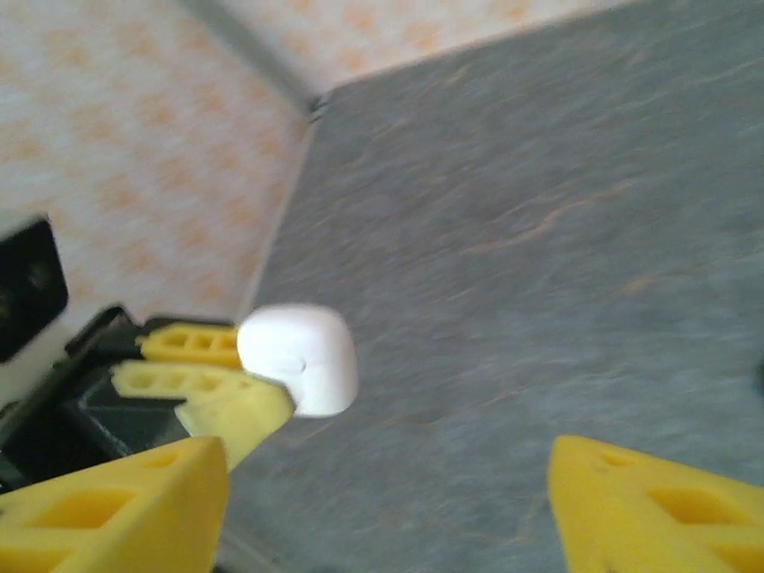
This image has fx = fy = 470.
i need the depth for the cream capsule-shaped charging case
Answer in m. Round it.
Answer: 0.17 m
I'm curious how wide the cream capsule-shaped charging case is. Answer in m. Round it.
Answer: 0.04 m
